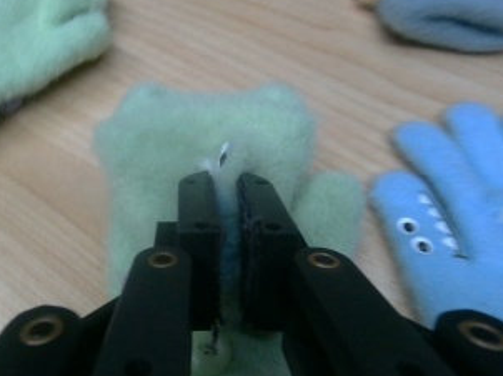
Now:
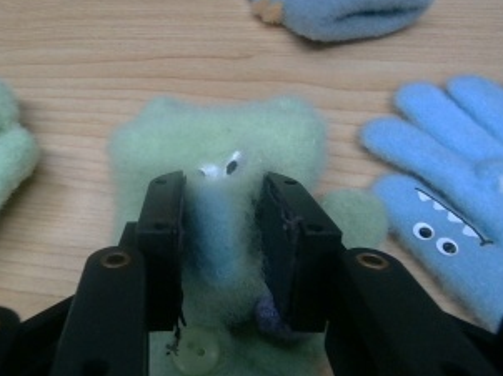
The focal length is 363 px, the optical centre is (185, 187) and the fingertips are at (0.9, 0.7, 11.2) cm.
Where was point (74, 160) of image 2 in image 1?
[135, 62]
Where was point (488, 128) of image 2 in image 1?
out of view
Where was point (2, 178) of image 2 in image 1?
[72, 47]
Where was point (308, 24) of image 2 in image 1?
[398, 12]
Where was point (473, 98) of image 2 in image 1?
out of view
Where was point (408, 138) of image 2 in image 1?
[439, 147]
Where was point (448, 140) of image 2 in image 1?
[480, 164]
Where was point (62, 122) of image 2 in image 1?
[139, 27]
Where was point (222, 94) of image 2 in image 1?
[287, 52]
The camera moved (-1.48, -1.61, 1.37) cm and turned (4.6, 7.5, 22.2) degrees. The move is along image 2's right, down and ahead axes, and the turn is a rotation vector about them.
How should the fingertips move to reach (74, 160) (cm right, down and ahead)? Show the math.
In image 1: (135, 62)
Lens distortion: small
With the camera's turn undone = (135, 62) rotated by (-4.6, -7.5, -22.2) degrees = (49, 127)
Shift in y = 127 - 160 = -33 px
Pixels from centre = 127 - 187 = -60 px
Depth = (focal length × move down - pixels from centre × move ahead) / shift = (363 × (-1.61) - (-60) × 1.37) / (-33) = (-584.43 - (-82.2)) / (-33) = -502.23 / (-33) = 15.2 cm
Right of the camera = (x - centre x) × depth / focal length = (74 - 185) × 15.2 / 363 = -4.6 cm
Down from the camera = (y - centre y) × depth / focal length = (160 - 187) × 15.2 / 363 = -1.1 cm
From the fingertips = (right, down, depth) - fingertips = (-4.6, -1.1, 15.2) - (0.9, 0.7, 11.2) = (-5.5, -1.8, 4.0) cm
Would the fingertips close on that exact spot? no
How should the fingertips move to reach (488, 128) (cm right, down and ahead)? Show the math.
In image 1: out of view, so can't triangulate
Depth ≈ 12.3 cm
Right of the camera = (x - centre x) × depth / focal length = (488 - 185) × 12.3 / 363 = 10.3 cm
Down from the camera = (y - centre y) × depth / focal length = (128 - 187) × 12.3 / 363 = -2.0 cm
From the fingertips = (right, down, depth) - fingertips = (10.3, -2.0, 12.3) - (0.9, 0.7, 11.2) = (9.4, -2.7, 1.1) cm
Would the fingertips close on that exact spot? no
